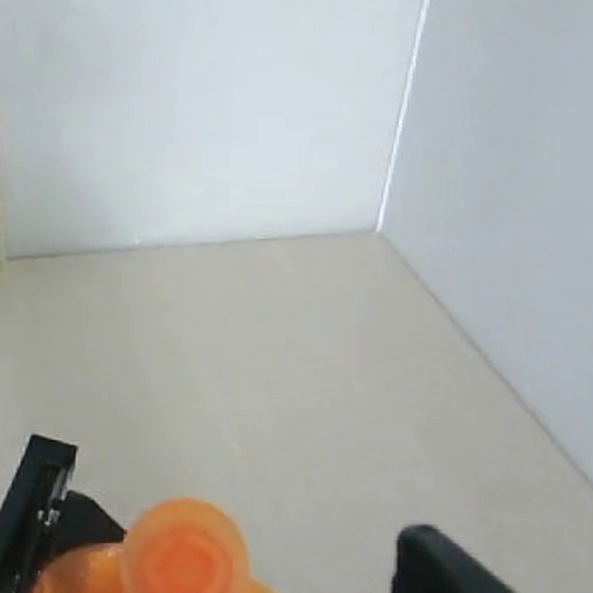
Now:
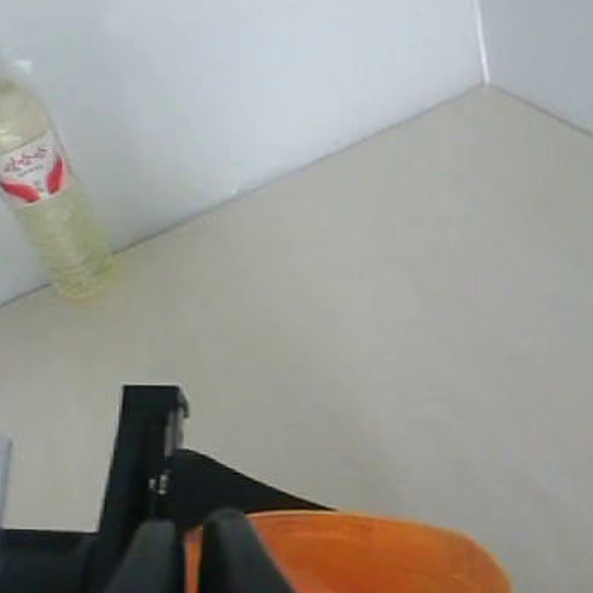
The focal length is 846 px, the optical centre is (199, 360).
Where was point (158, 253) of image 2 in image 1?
[50, 274]
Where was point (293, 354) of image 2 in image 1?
[150, 415]
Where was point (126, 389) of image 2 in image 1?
[34, 437]
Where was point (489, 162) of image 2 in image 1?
[359, 300]
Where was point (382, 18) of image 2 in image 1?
[312, 145]
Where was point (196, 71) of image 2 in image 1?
[142, 128]
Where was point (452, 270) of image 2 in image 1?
[305, 386]
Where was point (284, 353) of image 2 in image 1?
[143, 411]
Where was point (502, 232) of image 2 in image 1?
[354, 367]
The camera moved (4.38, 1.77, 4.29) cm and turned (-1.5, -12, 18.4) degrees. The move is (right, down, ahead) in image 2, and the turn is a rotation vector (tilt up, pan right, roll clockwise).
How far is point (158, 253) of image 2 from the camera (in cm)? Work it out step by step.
Same point in image 1: (50, 274)
Lens distortion: small
With the camera's turn undone = (50, 274) rotated by (1.5, 12, -18.4) degrees = (203, 276)
Shift in x = 203 − 158 = 45 px
Pixels from centre = 203 − 199 = 4 px
Depth = (focal length × move right − pixels from centre × move ahead) / shift = (846 × 4.38 − 4 × 4.29) / 45 = (3705.48 − 17.16) / 45 = 3688.32 / 45 = 82.0 cm
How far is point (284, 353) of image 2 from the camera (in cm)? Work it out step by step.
Same point in image 1: (143, 411)
Lens distortion: small
With the camera's turn undone = (143, 411) rotated by (1.5, 12, -18.4) degrees = (334, 376)
Shift in x = 334 − 284 = 50 px
Pixels from centre = 334 − 199 = 135 px
Depth = (focal length × move right − pixels from centre × move ahead) / shift = (846 × 4.38 − 135 × 4.29) / 50 = (3705.48 − 579.15) / 50 = 3126.33 / 50 = 62.5 cm
